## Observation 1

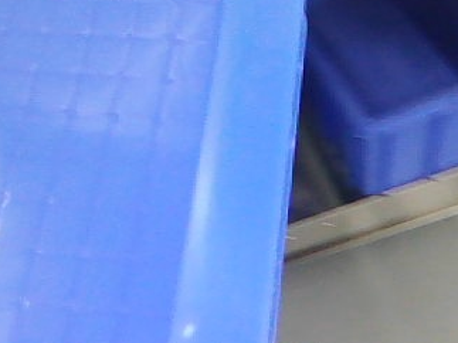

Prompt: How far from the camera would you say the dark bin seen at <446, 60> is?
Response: Close to 121.5cm.

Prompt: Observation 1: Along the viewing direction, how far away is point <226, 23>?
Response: It's about 18.7cm away.

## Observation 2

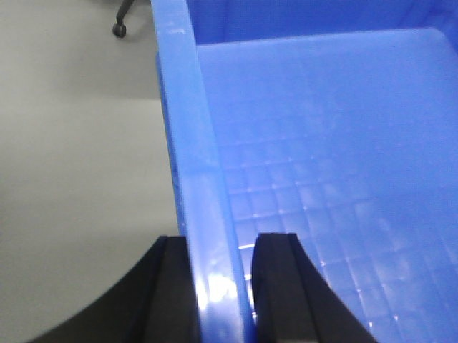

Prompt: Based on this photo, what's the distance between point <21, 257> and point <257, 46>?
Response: It comes to 112.7cm.

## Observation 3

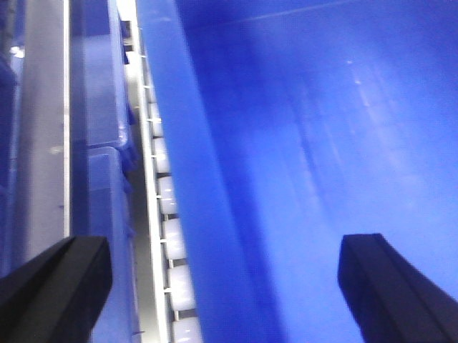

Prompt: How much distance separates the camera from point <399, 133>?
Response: Close to 29.2cm.

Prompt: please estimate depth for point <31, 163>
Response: Roughly 27.7cm from the viewpoint.

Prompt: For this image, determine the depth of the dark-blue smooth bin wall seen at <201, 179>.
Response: Depth: 16.3cm.

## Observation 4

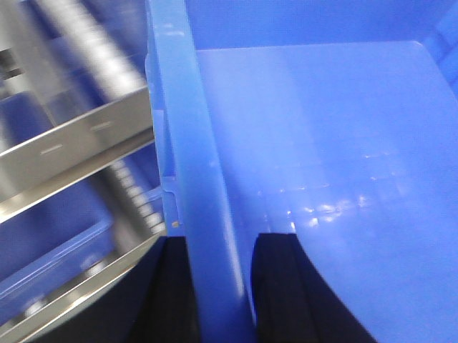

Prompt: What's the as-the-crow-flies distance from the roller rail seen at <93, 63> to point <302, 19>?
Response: I'd say 25.8cm.

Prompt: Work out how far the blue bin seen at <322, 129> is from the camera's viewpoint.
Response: Its depth is about 32.8cm.

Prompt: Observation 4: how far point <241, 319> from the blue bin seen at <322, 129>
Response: My estimate is 26.2cm.

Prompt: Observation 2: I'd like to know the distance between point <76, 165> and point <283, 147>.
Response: Just about 116.0cm.

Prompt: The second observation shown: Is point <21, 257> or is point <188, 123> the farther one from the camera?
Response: point <21, 257>

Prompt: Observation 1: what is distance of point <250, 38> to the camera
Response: I'd say 17.5cm.

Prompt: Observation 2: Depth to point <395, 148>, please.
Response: I'd estimate 31.5cm.

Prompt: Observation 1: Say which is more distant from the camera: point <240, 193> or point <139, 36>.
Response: Farther: point <139, 36>

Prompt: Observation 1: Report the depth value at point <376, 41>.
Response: Around 123.3cm.

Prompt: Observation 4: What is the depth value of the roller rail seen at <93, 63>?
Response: Maybe 44.3cm.

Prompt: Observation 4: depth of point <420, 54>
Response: Close to 40.0cm.

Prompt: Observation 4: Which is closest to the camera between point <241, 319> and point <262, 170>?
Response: point <241, 319>

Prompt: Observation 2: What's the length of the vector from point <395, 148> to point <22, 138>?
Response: Looks like 135.8cm.

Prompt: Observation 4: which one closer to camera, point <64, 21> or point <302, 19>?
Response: The nearer one is point <302, 19>.

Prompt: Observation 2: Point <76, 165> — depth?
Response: About 130.9cm from the camera.

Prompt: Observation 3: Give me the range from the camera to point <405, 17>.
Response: Approximately 33.2cm.

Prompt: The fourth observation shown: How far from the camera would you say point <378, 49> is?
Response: Estimated at 37.3cm.

